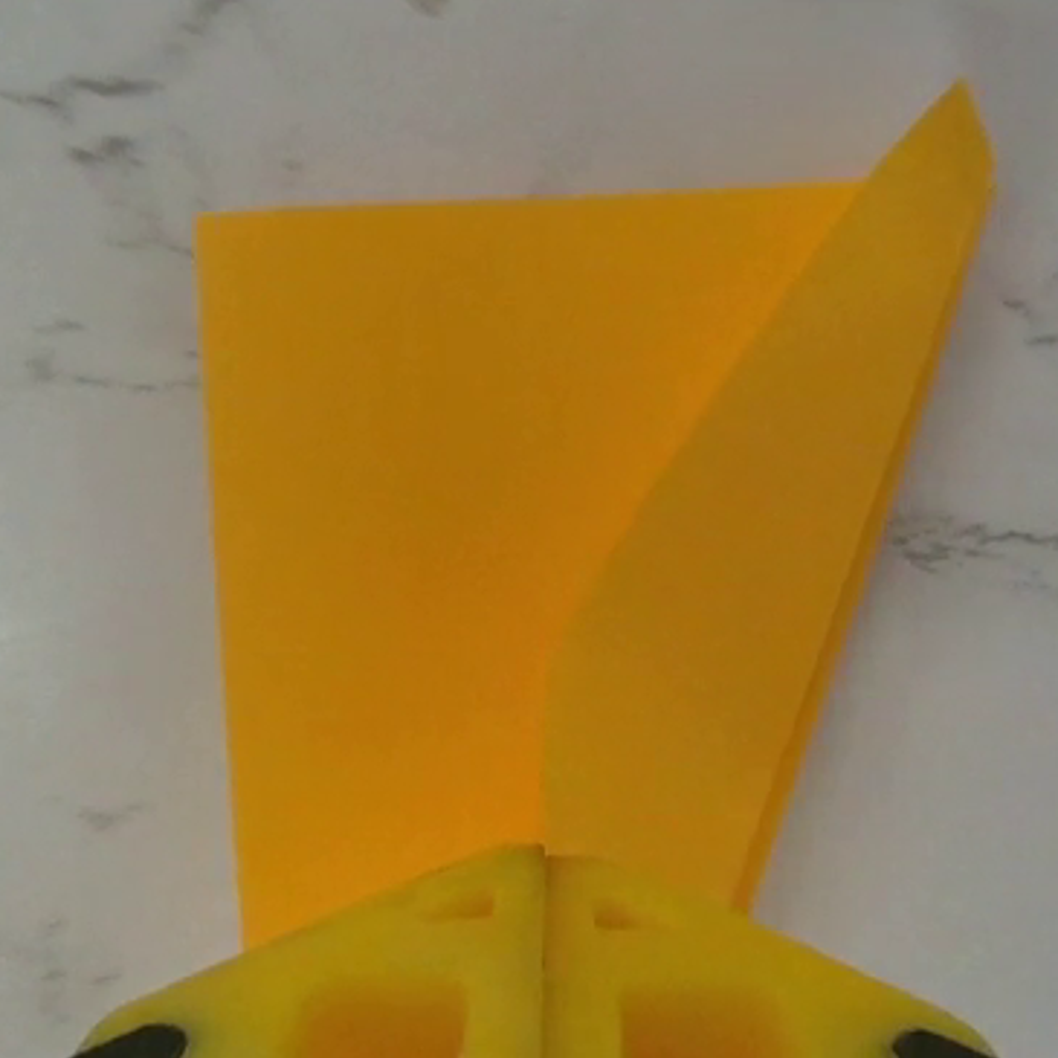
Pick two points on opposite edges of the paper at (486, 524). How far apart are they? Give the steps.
True size ≈ 7.5 cm
Opposite edges: (218, 546), (889, 493)
Size in the image = √((889 - 218)² + (546 - 493)²) = 673 px
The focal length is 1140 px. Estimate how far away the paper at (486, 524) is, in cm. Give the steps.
Distance = focal length · true size / size in the image = 1140 · 7.5 / 673 = 12.7 cm
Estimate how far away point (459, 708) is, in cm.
12.4
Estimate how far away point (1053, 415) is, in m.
0.13
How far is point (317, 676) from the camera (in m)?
0.12
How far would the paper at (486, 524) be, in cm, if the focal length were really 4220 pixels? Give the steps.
Distance = focal length · true size / size in the image = 4220 · 7.5 / 673 = 47.0 cm
